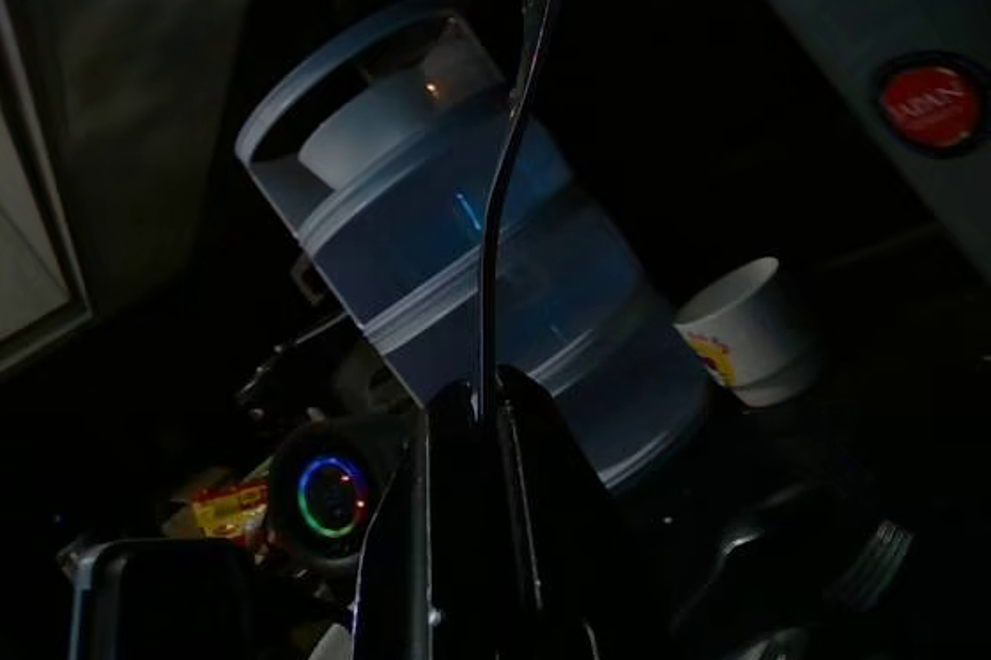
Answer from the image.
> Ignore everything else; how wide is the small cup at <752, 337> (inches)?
roughly 2.9 in
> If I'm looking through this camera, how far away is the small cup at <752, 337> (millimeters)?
roughly 478 mm
